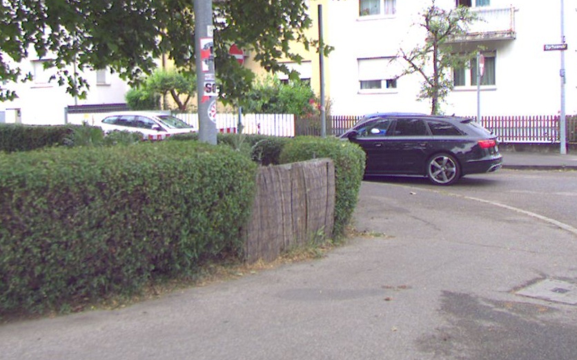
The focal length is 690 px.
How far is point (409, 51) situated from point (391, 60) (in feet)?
2.66

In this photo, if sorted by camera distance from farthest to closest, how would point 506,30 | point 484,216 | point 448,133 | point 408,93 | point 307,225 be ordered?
point 408,93 → point 506,30 → point 448,133 → point 484,216 → point 307,225

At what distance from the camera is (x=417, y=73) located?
2684 centimetres

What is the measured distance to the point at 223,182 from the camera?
5361mm

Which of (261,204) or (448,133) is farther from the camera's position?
(448,133)

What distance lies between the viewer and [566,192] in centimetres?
1344

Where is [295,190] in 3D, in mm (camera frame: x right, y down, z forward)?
(57, 97, 6667)

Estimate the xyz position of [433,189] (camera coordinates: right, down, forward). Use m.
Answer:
(2.54, 0.14, 12.55)

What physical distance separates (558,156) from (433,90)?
541 cm

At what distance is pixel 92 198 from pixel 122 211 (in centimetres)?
25

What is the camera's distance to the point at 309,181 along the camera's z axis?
269 inches

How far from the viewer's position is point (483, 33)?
2467 cm

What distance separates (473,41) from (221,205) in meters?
22.3

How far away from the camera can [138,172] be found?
15.2 ft

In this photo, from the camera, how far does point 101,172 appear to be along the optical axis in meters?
4.43

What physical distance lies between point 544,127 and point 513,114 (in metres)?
3.93

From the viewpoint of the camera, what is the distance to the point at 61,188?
4247 millimetres

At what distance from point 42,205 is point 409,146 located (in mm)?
11711

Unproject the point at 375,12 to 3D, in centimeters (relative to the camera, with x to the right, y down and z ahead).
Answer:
(342, -646, 2742)

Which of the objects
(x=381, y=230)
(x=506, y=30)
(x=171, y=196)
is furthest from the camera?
(x=506, y=30)

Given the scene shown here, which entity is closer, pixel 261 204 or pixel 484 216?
pixel 261 204

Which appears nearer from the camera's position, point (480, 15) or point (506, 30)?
point (480, 15)

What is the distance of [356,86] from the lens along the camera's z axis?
27.9 m
